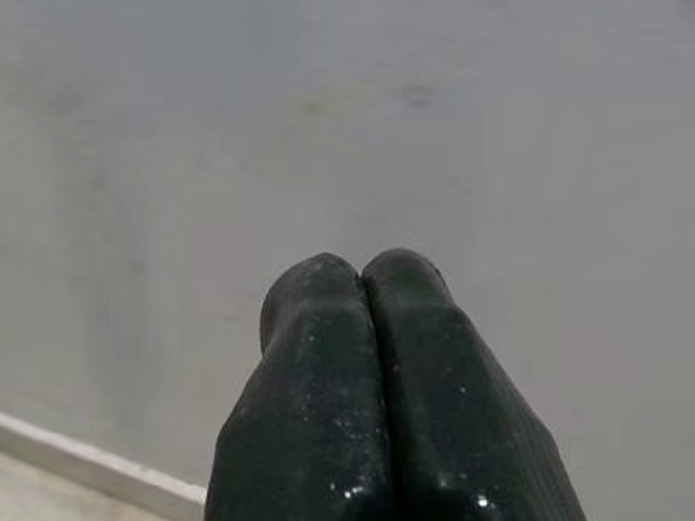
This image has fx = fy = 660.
[request] At what distance from the camera does the point at (108, 432) appear, in cm?
[reply] That's 80.4 cm.
[request] the depth at the point at (111, 458), in cm?
[reply] I'd say 83.3 cm.
[request] Between the point at (108, 432) and the point at (394, 373), what's the distance, in cm?
[reply] Somewhere around 82.0 cm.
[request] Does the point at (528, 232) lie farther from the camera than the point at (394, 373)? (Y/N)
[reply] Y
[request] I need to know which of the point at (381, 192) and the point at (69, 512) is farther from the camera.
[reply] Looks like the point at (69, 512).
